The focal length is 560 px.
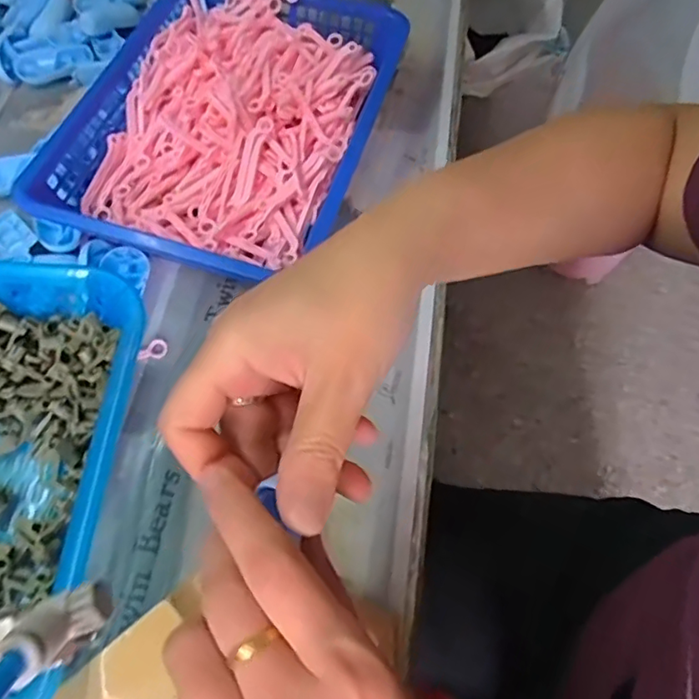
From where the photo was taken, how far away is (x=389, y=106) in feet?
1.658

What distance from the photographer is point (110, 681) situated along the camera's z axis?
260 mm

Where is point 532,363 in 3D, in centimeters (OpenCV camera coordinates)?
(38.8, 2.8, 118.8)

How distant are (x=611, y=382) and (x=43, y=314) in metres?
1.139

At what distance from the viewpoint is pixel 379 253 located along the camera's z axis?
0.219m

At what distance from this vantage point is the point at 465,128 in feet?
3.540

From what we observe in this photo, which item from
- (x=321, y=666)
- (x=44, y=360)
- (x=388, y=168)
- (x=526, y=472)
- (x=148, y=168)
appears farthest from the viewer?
(x=526, y=472)

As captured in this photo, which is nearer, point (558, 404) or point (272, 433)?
point (272, 433)

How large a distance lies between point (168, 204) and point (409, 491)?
0.273m

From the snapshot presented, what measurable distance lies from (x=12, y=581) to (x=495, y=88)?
41.31 inches

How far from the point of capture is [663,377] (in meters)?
1.213

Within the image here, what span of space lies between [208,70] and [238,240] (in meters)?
0.154

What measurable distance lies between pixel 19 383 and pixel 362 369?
10.39 inches

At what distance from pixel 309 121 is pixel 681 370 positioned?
3.636 feet

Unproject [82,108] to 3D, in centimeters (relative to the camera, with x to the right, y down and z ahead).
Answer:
(-20.1, -18.2, 41.0)

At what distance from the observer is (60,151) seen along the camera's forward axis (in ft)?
1.299

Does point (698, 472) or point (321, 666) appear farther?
point (698, 472)

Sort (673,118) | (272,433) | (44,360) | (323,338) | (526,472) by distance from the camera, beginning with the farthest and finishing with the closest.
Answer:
(526,472) → (44,360) → (673,118) → (272,433) → (323,338)

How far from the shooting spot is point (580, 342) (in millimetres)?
1233

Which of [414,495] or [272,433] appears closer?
[272,433]

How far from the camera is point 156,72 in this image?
43.9 cm

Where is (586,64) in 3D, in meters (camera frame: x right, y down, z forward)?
(0.437, -0.525, 1.015)

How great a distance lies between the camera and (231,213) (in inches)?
16.41
